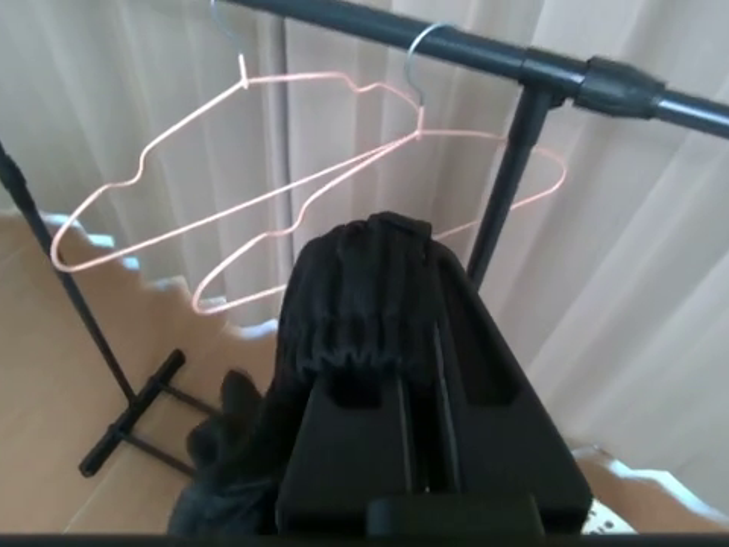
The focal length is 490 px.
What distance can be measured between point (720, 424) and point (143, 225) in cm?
153.9

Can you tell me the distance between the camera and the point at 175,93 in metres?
1.034

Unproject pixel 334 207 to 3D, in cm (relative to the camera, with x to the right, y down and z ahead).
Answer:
(-6.3, -14.3, 107.7)

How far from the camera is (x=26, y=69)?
3.944 feet

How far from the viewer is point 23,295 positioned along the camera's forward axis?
1617mm

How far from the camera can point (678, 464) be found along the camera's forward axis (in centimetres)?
120.2

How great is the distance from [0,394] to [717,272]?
5.720 feet

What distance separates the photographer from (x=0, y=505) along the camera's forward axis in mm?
1202

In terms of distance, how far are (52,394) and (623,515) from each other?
160.9 cm

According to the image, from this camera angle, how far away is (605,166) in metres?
0.782

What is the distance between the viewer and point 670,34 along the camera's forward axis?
59.9 cm

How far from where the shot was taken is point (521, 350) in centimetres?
114.0

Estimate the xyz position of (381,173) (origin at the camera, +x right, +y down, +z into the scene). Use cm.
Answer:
(3.5, -19.0, 94.8)

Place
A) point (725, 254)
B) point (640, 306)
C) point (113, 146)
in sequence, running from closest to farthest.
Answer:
point (725, 254), point (640, 306), point (113, 146)

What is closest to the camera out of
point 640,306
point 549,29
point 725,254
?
point 549,29

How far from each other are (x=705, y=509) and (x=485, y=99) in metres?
1.267

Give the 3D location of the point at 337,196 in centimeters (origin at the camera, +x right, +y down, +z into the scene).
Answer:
(-5.5, -16.1, 104.5)

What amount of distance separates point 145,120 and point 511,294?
0.917m

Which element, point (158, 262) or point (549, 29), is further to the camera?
point (158, 262)

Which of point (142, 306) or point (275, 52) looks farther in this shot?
point (142, 306)

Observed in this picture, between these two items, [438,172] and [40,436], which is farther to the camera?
[40,436]

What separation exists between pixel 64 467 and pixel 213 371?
44.2cm

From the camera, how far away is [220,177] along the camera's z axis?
3.726ft
